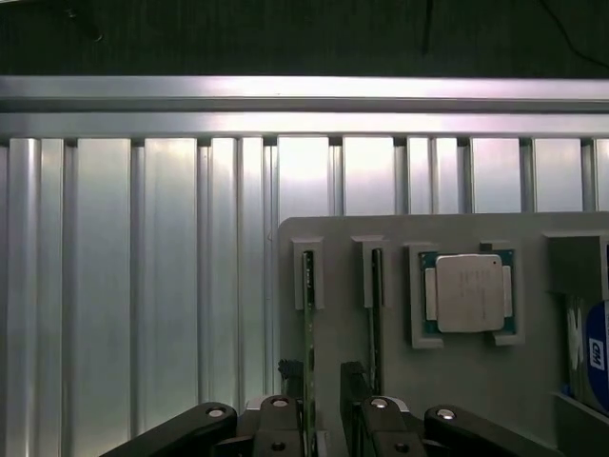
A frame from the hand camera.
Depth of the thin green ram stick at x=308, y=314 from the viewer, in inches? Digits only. 7.8
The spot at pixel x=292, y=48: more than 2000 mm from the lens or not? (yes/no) no
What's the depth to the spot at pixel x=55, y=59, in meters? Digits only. 1.037
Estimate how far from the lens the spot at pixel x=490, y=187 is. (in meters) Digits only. 0.230
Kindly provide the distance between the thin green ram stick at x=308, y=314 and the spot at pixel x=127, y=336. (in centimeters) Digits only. 11.1
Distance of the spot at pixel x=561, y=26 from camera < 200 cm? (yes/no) yes
